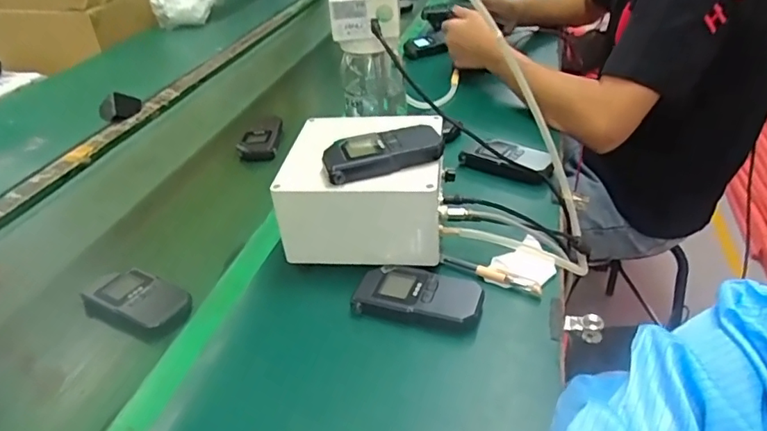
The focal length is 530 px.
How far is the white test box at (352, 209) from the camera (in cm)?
57.5
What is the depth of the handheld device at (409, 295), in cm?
50.5
